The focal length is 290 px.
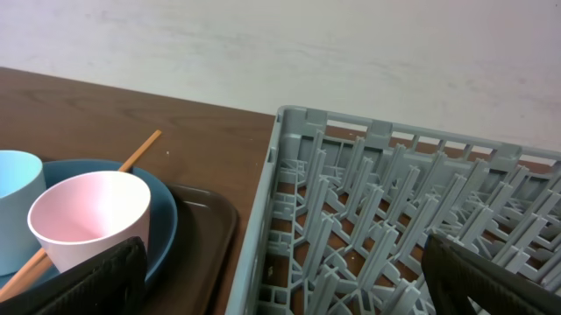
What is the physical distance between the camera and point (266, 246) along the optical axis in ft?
0.906

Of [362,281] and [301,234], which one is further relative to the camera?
[301,234]

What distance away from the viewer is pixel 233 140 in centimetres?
48.6

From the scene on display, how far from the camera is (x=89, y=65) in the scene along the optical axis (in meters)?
0.582

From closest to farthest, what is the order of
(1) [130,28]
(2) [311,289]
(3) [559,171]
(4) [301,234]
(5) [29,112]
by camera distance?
(2) [311,289] → (4) [301,234] → (3) [559,171] → (5) [29,112] → (1) [130,28]

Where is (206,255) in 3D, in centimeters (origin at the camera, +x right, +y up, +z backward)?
(-7.2, -9.9, -28.4)

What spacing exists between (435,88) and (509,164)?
19.0 cm

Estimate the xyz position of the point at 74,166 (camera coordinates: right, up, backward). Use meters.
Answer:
(-0.223, -0.011, -0.308)

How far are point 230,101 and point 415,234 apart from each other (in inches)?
16.77

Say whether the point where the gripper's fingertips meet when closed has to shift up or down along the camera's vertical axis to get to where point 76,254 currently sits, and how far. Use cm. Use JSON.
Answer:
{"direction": "down", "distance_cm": 3.0}

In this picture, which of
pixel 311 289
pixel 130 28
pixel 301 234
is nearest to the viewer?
pixel 311 289

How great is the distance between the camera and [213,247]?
11.56 inches

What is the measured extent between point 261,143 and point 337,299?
29.9cm

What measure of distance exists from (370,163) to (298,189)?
10.7cm

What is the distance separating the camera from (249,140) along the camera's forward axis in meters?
0.494

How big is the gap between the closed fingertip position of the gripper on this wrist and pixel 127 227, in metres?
0.147

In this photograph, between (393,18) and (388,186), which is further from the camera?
(393,18)

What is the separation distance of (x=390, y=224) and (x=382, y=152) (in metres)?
0.102

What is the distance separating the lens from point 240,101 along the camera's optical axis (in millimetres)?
584

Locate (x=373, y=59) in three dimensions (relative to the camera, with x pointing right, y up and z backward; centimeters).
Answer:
(17.4, 17.5, -51.5)

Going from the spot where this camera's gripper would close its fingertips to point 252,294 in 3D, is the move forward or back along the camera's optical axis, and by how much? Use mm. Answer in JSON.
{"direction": "forward", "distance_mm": 89}

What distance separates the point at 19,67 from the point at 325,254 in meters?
0.738

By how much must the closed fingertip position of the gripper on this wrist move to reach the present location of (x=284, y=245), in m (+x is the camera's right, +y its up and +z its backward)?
(0.007, -0.056, -0.195)

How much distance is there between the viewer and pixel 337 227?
32.2 cm

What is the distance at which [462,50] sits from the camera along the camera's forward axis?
19.30 inches

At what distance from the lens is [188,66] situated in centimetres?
55.9

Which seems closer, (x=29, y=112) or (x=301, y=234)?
(x=301, y=234)
